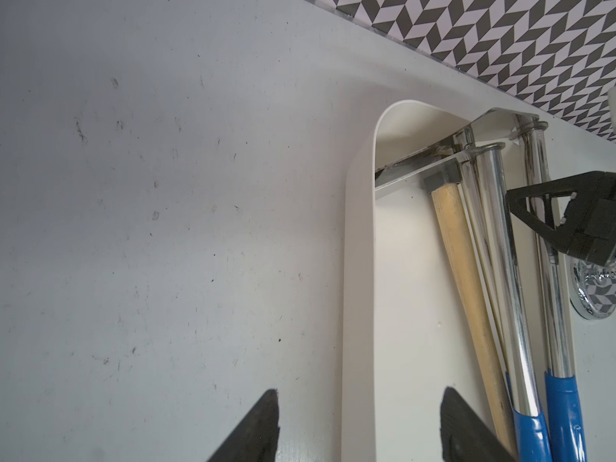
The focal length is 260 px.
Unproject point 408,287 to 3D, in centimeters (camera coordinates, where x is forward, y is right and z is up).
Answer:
(28.5, 11.7, -6.1)

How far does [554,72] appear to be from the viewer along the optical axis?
1.325ft

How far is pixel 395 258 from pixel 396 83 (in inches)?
9.13

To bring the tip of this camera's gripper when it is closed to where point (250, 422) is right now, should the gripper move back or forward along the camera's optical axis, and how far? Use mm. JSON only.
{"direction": "back", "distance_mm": 19}

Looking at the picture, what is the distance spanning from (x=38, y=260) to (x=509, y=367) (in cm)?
40.0

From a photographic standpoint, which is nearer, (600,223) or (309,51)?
(600,223)

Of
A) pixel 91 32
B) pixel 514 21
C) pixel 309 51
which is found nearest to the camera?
pixel 91 32

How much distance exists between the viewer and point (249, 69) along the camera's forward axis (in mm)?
278

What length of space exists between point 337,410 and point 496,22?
50.0 cm

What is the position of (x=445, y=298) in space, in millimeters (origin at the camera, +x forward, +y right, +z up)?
(300, 170, -78)

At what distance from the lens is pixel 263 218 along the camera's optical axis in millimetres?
250

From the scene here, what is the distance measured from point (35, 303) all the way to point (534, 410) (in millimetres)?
414

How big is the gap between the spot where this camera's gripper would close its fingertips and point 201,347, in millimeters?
157

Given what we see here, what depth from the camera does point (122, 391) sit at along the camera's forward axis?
0.638 ft

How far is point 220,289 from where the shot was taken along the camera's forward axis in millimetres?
227

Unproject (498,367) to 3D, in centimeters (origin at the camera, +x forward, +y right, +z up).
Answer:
(24.6, 20.0, -13.4)

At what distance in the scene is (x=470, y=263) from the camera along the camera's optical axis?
0.857ft

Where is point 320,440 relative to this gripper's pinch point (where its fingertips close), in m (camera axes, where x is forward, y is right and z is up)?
(0.133, 0.001, -0.122)

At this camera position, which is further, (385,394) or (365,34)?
(365,34)

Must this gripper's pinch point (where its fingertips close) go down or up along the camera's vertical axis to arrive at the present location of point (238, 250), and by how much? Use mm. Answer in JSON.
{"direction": "up", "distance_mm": 37}

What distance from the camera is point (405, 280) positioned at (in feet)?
0.939

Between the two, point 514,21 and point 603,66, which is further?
point 603,66

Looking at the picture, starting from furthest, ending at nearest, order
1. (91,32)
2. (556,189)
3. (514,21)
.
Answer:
(514,21) > (91,32) > (556,189)

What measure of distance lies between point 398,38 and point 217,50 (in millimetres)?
254

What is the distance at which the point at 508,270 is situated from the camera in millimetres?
235

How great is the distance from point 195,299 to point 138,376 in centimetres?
6.0

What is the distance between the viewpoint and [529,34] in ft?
1.158
